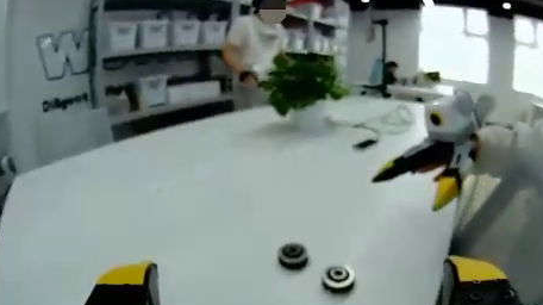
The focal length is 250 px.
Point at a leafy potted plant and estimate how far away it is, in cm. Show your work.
Location: (303, 80)
Edges: (274, 61), (325, 100)
Apparent size = sqrt((325 - 274)**2 + (100 - 61)**2) = 64 px
Real size ~ 25.4 cm
Depth = focal length * real size / apparent size = 250 * 25.4 / 64 = 99.2 cm
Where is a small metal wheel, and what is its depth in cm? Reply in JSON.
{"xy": [339, 277], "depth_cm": 28.4}
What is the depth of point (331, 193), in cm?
53.0
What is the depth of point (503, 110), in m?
3.832
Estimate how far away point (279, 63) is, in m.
0.957
